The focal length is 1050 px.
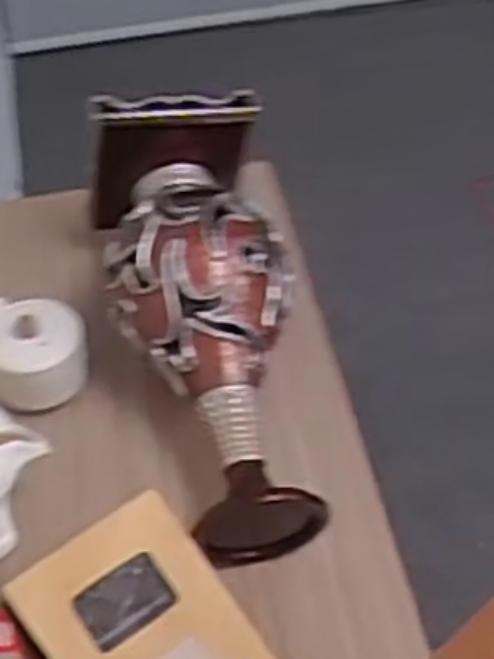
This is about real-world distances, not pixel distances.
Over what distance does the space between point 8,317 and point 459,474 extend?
94.8cm

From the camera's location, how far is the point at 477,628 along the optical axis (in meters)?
0.399

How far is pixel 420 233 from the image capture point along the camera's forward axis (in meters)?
1.896

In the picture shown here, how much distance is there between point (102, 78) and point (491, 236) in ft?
3.320

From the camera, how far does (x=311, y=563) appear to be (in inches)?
35.66

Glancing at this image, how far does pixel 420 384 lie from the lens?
5.633 ft

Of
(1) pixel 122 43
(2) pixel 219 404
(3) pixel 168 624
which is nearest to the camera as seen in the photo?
(3) pixel 168 624

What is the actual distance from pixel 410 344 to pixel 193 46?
956mm

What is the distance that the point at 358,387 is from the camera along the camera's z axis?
1.698 m

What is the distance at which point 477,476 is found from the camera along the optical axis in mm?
1638

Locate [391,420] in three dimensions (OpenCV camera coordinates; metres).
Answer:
(0.229, 0.144, 1.676)

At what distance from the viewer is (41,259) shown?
3.481 feet

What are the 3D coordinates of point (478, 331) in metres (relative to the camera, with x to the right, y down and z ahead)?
(0.391, 0.004, 1.792)

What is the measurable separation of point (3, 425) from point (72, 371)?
95mm

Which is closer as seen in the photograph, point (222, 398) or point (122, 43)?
point (222, 398)

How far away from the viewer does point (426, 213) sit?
194.4 centimetres

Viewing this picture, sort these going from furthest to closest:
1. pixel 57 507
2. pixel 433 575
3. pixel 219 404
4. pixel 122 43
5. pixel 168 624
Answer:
pixel 122 43, pixel 433 575, pixel 57 507, pixel 219 404, pixel 168 624

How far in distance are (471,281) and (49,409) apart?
1120mm

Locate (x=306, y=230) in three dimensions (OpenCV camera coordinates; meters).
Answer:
(0.104, -0.174, 1.849)

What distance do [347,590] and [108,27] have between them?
1764 mm

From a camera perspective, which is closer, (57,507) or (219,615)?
(219,615)

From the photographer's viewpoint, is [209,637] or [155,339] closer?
[209,637]

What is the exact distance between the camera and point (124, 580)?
74.2 cm
